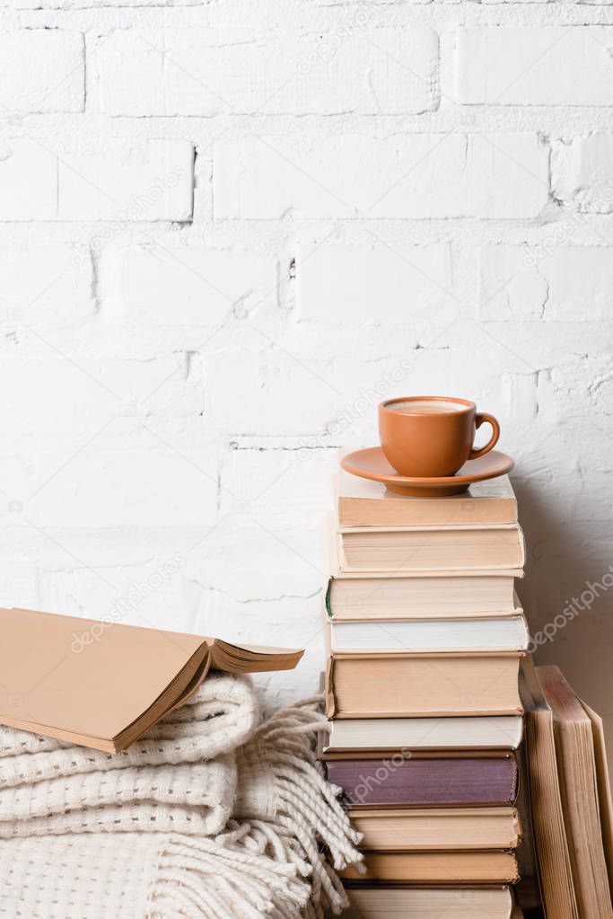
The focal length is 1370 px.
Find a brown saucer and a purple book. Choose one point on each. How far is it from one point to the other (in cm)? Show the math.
Brown saucer: at (424, 487), depth ≈ 96.0 cm
Purple book: at (424, 781), depth ≈ 96.5 cm
Difference in the image plane ≈ 20.6 cm
Depth difference = 96.5 − 96.0 = 0.5 cm
Total distance = √(difference in the image plane² + depth difference²) = √(20.6² + 0.5²) = 20.6 cm
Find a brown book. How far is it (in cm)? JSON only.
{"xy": [423, 684], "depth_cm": 95.6}
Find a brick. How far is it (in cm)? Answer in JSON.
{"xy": [270, 70], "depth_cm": 106.4}
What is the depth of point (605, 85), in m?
1.064
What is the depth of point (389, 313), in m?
1.092
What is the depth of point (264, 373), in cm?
110.4
